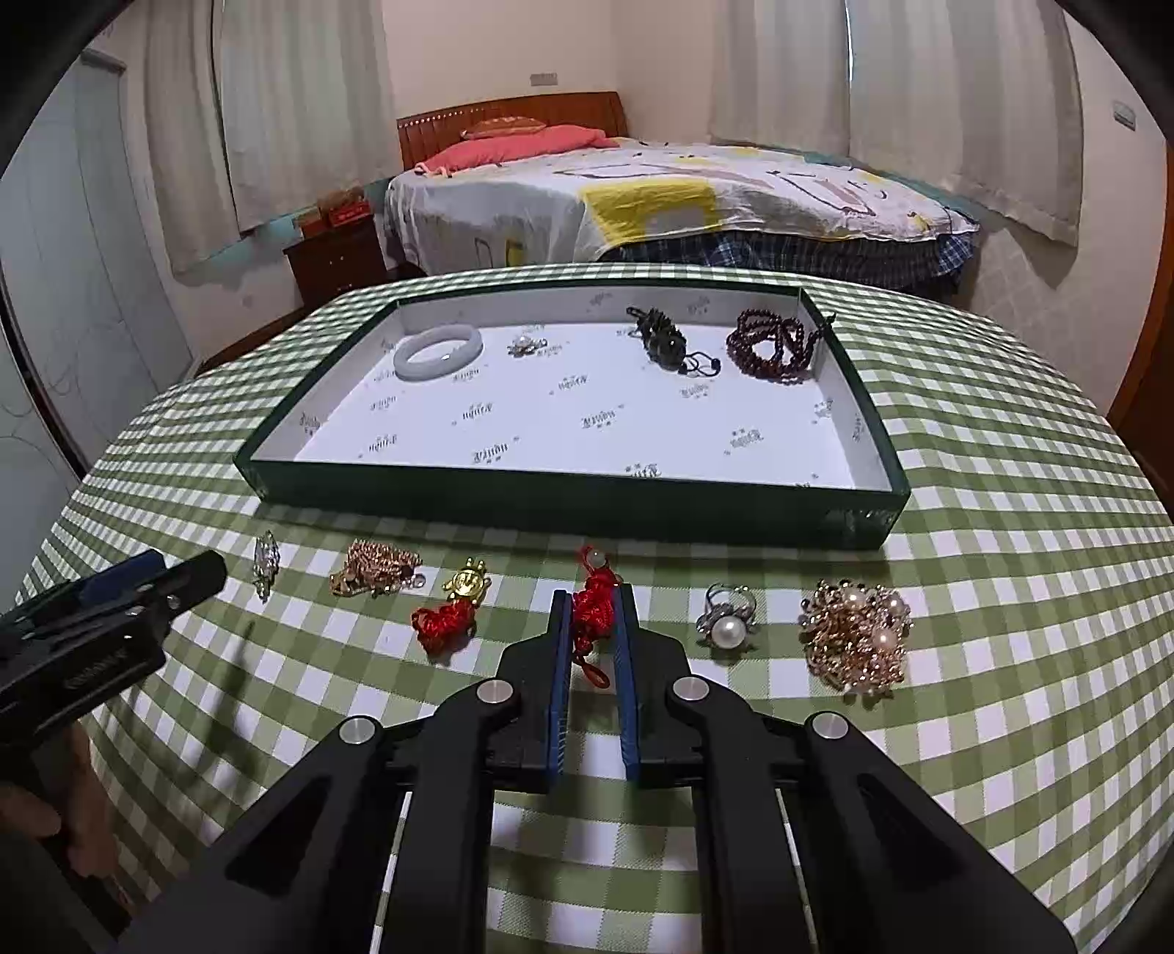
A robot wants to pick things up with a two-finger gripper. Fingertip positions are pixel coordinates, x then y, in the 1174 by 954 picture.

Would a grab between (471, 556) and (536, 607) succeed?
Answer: No

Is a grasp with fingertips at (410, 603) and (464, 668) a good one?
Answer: Yes

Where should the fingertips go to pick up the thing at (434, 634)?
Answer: [[412, 599], [478, 661]]

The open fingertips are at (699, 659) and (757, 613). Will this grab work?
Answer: Yes

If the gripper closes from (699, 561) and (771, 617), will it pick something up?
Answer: No

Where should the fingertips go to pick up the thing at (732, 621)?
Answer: [[682, 658], [764, 603]]

